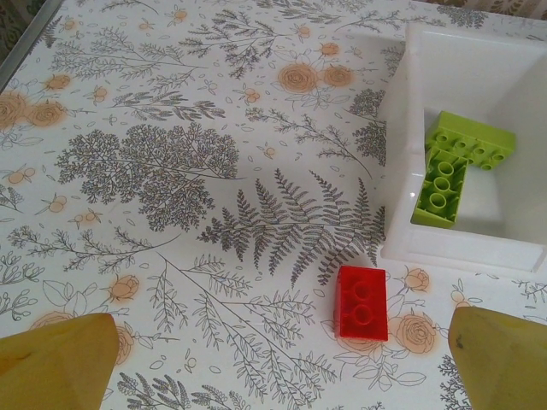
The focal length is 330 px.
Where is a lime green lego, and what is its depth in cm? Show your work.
Position in the image: (481, 143)
Opposite edges: (465, 157), (477, 121)
Apparent size = sqrt((477 - 465)^2 + (157 - 121)^2) = 38 px
True size: about 3.1 cm
Distance = focal length * true size / apparent size = 330 * 3.1 / 38 = 26.9 cm
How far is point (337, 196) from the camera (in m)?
0.284
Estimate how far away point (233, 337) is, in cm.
23.4
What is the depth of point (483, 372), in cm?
8.0
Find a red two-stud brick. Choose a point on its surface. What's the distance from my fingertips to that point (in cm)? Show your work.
Where the fingertips would meet: pixel (282, 327), depth: about 9.4 cm
Red two-stud brick: pixel (361, 298), depth: about 22.9 cm
Forward = object depth - fingertip depth = 22.9 - 9.4 = 13.5 cm
Right of the fingertips: about 5.7 cm
Down from the fingertips: about 3.0 cm
Distance = sqrt(forward^2 + right^2 + down^2) = sqrt(13.5^2 + 5.7^2 + 3.0^2) = 15.0 cm
